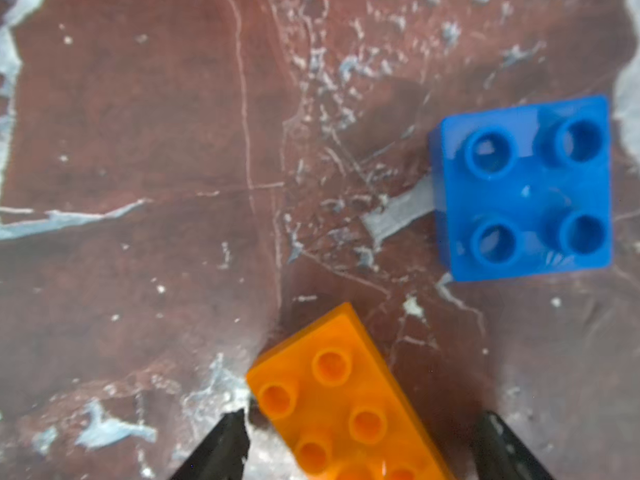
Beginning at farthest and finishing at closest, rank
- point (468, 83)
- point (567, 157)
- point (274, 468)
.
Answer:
point (274, 468) → point (468, 83) → point (567, 157)

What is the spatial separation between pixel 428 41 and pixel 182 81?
6.9 centimetres

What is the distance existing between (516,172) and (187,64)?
0.296ft

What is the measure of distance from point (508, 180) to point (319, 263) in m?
0.06

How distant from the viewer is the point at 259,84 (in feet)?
0.33

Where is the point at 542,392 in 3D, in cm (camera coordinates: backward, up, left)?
(-9.7, -4.2, -6.5)

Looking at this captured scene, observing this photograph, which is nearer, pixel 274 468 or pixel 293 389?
pixel 293 389

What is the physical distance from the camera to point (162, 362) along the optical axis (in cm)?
11.3

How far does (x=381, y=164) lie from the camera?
3.74 inches

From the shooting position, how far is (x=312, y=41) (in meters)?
0.09

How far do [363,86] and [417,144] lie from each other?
0.02 meters

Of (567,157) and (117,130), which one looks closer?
(567,157)

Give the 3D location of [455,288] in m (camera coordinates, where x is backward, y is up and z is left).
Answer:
(-0.100, -0.013, -0.040)

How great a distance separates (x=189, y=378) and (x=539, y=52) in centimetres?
13.1

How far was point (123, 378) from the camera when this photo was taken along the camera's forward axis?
4.55 inches

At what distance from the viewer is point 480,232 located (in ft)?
0.24

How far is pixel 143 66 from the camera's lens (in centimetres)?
10.2

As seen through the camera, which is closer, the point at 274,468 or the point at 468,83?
the point at 468,83

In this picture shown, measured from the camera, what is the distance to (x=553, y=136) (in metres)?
0.07

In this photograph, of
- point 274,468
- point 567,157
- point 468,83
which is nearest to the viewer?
point 567,157

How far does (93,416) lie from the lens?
0.389 feet

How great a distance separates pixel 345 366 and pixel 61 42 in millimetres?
114

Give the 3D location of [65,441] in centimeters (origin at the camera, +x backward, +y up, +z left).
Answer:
(-12.1, -5.9, 7.8)
